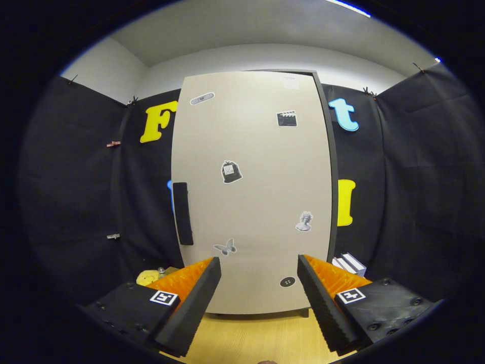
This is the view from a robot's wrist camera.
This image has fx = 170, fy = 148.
Q1. Distance of the tag at column 231, row 171 from camera < 210 mm?
A1. no

Q2. Can you tell how far the surface at column 324, row 72 is from the camera?
A2. I'd say 840 mm.

Q3. Out of the surface at column 187, row 281 and the black clapperboard at column 287, row 118, which is closer in?
A3. I'd say the surface at column 187, row 281.

Q4. Which has more distance from the camera: the surface at column 169, row 212 or the surface at column 267, row 150?
A4. Probably the surface at column 169, row 212.

Q5. Ranking the surface at column 352, row 122 and the surface at column 285, row 120 by distance from the camera, which comes out farther?
A5. The surface at column 352, row 122 is more distant.

